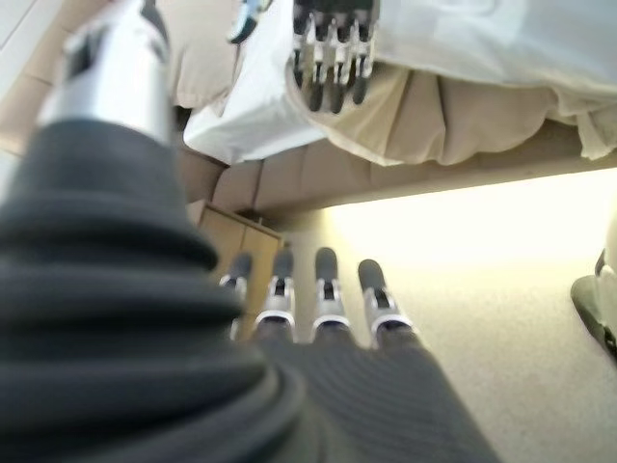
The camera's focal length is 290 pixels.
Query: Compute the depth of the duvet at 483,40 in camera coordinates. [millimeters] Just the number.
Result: 324
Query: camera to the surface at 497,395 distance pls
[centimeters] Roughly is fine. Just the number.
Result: 52
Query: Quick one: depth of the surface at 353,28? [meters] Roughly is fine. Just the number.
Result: 0.21
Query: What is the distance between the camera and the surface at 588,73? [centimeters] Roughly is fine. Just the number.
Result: 29
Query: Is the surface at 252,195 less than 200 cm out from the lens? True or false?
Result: true
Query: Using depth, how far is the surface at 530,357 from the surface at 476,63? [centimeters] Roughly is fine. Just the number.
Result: 49
